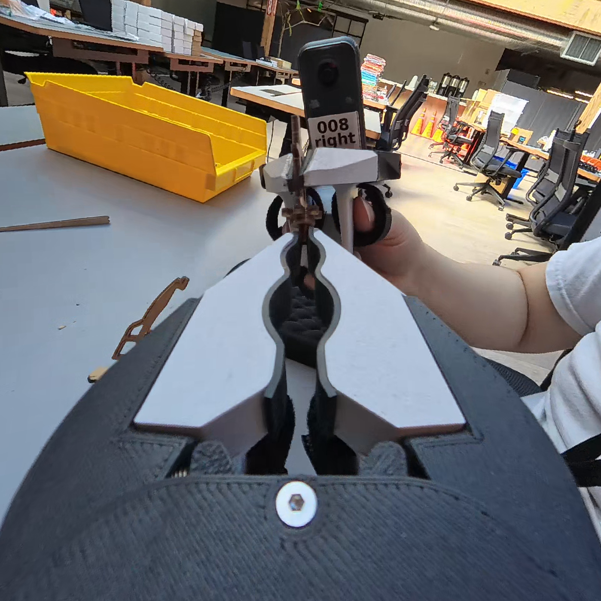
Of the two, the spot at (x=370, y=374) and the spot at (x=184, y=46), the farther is the spot at (x=184, y=46).
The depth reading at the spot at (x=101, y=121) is 0.5 metres.
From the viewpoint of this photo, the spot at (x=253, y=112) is 1.9 metres away.
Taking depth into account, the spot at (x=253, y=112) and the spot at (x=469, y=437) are 2.2 metres apart.
